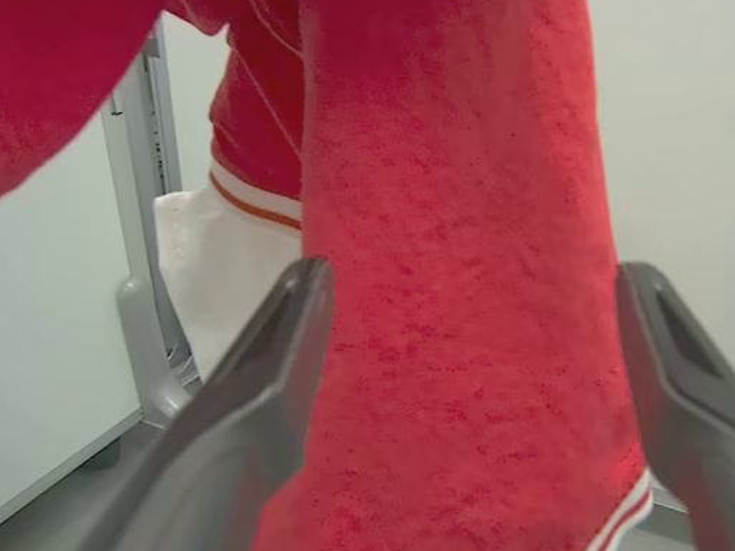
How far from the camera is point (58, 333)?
2.476 ft

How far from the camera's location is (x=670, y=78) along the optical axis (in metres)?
0.586

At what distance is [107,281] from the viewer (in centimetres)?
79.3

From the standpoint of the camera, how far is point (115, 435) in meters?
0.847

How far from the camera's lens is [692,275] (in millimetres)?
633

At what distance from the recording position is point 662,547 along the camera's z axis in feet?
2.567

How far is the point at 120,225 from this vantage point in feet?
2.595

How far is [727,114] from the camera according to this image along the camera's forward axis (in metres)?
0.573
